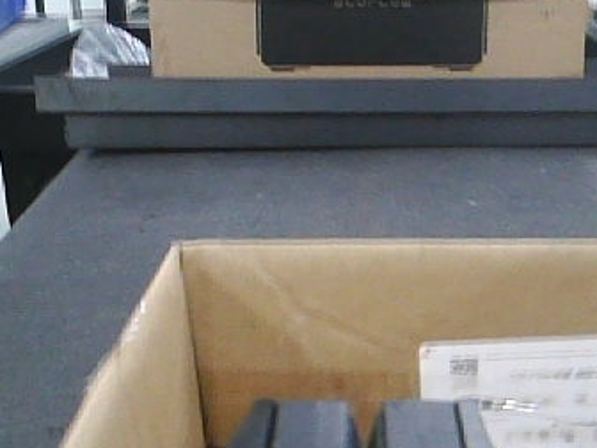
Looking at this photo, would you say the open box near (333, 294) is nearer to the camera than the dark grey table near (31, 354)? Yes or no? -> Yes.
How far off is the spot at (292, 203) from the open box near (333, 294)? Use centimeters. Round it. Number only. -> 48
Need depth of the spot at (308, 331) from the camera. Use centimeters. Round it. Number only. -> 33
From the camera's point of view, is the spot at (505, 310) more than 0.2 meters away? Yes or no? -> Yes.
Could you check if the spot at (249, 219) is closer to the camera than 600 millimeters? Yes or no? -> No.
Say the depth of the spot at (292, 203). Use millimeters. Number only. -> 806
